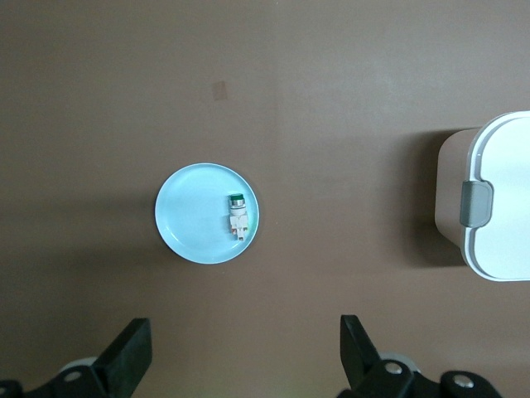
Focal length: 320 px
Vector, fingertips to the grey latch, camera axes x right, y down, z forward, m. Answer: (0.294, -0.076, 0.266)
